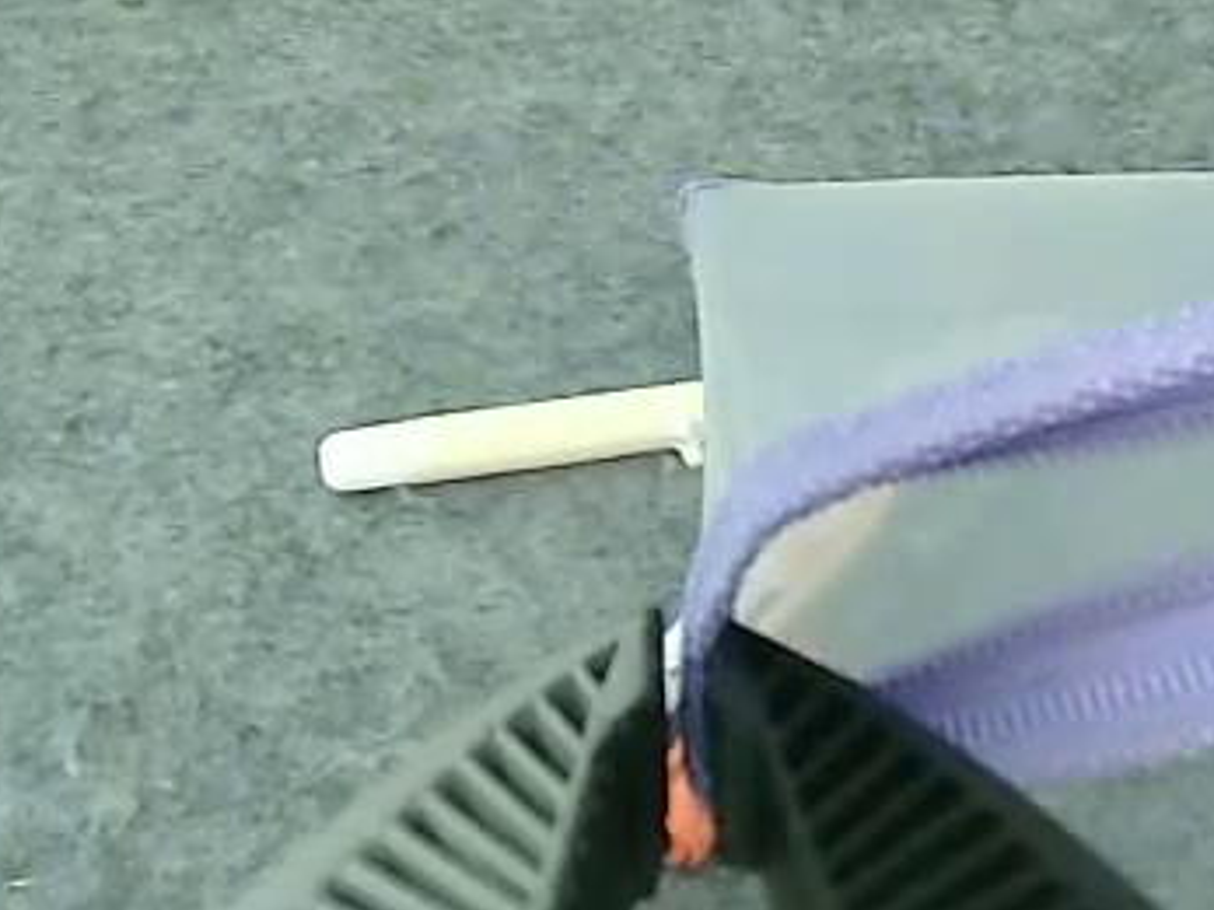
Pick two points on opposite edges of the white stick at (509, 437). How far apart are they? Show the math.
Real size ≈ 6.8 cm
Edge pixels: (316, 452), (699, 424)
Size in the image = √((699 − 316)² + (452 − 424)²) = 384 px
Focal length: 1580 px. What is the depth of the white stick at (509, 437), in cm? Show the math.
Depth = focal length × real size / size in the image = 1580 × 6.8 / 384 = 28.0 cm
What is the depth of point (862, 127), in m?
0.35
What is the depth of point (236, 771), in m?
0.25
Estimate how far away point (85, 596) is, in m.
0.27
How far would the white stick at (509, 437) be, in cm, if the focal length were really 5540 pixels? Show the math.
Depth = focal length × real size / size in the image = 5540 × 6.8 / 384 = 98.1 cm
